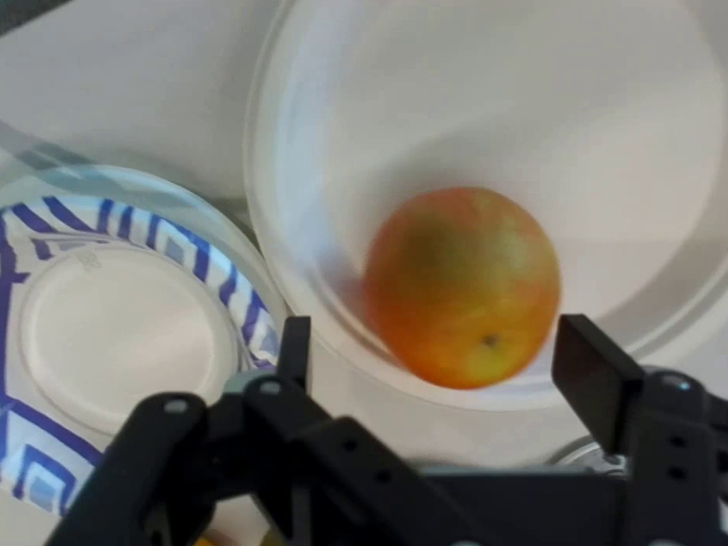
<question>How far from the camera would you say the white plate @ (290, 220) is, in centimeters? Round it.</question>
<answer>23</answer>
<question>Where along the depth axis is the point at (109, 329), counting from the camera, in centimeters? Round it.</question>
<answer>26</answer>
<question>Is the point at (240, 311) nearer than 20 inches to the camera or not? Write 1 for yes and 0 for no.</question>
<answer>1</answer>
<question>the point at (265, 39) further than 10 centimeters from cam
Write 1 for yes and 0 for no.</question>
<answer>1</answer>
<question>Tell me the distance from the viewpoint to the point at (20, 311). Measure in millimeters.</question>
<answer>250</answer>
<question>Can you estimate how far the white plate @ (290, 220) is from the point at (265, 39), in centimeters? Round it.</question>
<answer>7</answer>
